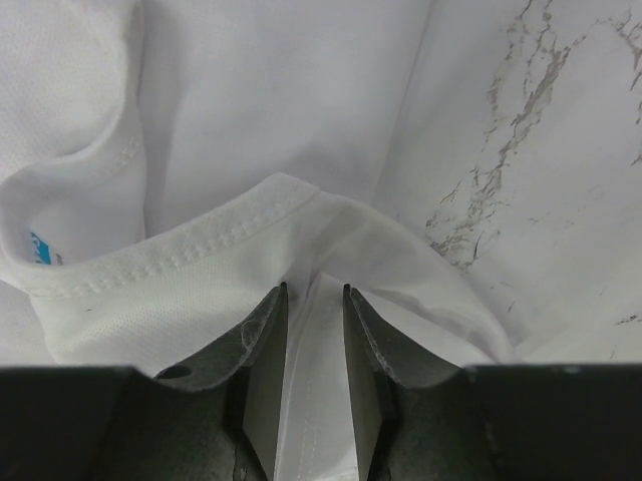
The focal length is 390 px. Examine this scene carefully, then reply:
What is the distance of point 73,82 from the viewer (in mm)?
123

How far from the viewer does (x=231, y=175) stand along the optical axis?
142mm

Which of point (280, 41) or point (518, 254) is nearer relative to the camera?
point (280, 41)

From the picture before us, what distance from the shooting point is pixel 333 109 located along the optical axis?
5.21 inches

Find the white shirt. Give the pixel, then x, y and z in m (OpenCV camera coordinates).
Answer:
[252,120], at (-0.023, -0.041, 0.133)

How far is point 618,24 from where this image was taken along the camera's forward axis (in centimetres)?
12.4

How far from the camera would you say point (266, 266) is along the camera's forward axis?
0.483 ft

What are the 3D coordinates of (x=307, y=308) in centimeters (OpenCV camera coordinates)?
(-0.5, 2.7, 16.1)

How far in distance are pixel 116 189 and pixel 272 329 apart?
0.075 metres

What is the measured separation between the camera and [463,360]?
0.620 feet

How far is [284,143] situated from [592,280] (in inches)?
5.91

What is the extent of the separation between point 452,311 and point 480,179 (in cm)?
6.2

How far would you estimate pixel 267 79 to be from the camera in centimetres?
12.6

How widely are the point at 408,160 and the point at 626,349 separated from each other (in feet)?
0.529

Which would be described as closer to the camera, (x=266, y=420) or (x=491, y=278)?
(x=266, y=420)

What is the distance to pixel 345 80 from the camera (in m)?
0.128

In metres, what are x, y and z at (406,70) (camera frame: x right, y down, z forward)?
(0.029, -0.056, 0.127)
